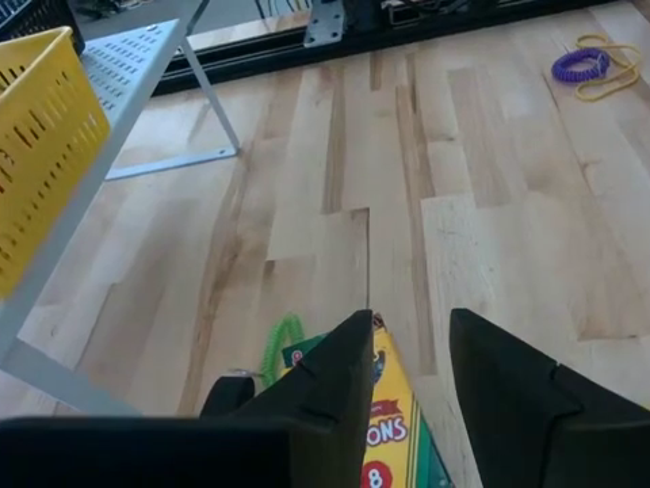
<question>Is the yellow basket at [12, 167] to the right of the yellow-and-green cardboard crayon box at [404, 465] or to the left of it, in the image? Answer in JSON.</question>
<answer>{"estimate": "left"}</answer>
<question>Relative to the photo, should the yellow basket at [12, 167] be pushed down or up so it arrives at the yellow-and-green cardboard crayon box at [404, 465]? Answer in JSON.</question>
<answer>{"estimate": "down"}</answer>
